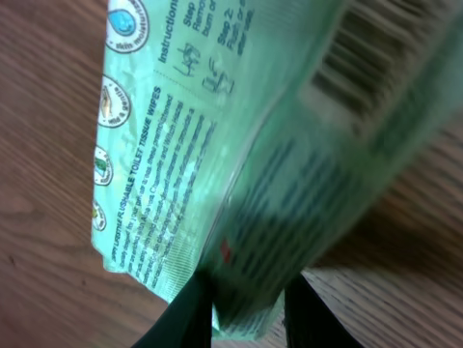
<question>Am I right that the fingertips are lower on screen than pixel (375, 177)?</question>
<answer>Yes.</answer>
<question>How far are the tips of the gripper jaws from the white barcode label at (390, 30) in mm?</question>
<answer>77 millimeters.</answer>
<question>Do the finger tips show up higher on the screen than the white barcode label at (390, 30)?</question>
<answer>No.</answer>
